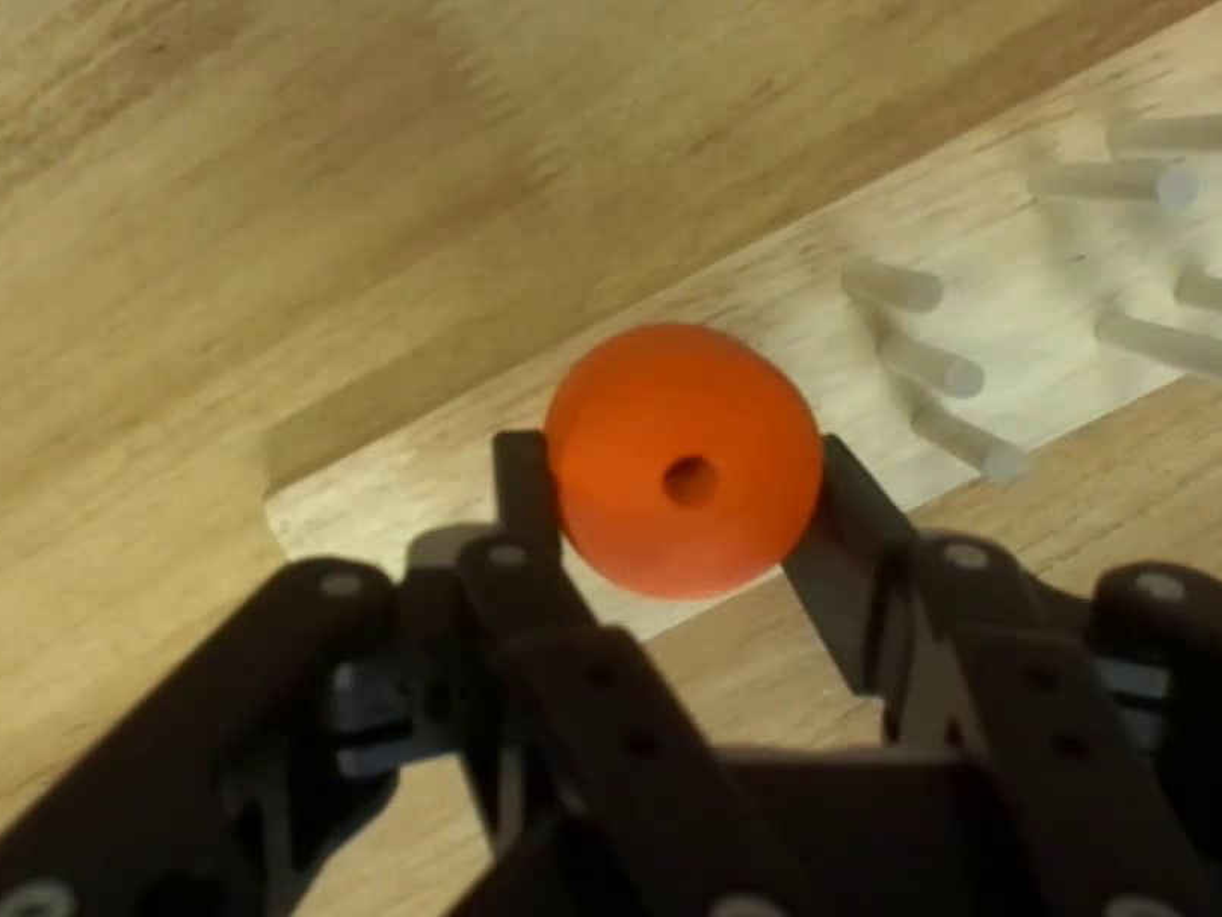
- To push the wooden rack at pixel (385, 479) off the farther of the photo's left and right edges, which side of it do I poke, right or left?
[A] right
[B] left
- [B]
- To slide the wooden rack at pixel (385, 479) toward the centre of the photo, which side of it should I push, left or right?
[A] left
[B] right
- [A]
